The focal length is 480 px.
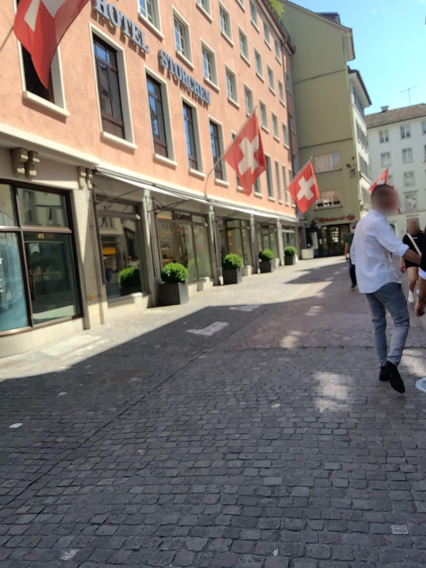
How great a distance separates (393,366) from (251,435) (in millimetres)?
1521

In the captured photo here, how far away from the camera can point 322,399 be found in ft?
13.0

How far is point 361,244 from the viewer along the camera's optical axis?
4.11 metres

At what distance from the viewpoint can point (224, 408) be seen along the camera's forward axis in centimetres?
401

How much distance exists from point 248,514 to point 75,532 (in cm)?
87

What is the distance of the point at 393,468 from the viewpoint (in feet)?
8.81

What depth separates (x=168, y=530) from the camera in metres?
2.29

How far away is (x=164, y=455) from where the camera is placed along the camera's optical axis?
3.20 meters

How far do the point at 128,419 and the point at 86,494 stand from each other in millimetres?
1256

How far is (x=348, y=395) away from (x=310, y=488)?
63.1 inches

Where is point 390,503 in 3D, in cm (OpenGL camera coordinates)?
(87, -109, -234)

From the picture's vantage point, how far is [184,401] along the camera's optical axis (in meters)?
4.31

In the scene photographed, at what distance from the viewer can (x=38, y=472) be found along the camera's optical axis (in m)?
3.17

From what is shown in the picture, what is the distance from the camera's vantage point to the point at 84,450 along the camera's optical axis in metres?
3.46

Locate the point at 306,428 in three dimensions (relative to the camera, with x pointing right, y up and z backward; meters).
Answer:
(0.65, -1.03, -3.38)

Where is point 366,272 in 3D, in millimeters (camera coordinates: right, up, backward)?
(1308, 81, -4098)
